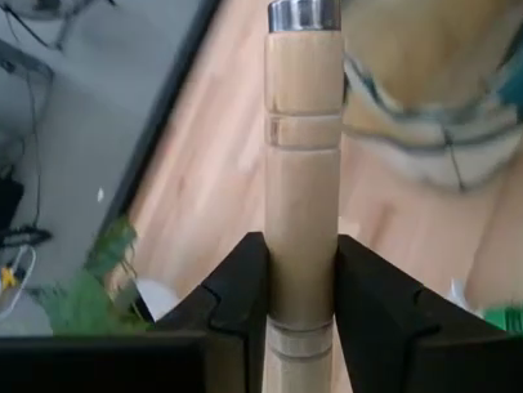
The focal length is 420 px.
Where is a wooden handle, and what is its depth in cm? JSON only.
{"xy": [303, 53], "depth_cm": 8.5}
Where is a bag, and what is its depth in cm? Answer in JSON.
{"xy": [481, 25], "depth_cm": 35.9}
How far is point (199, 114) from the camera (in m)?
0.521
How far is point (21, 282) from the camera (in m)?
2.079
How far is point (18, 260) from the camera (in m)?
2.122
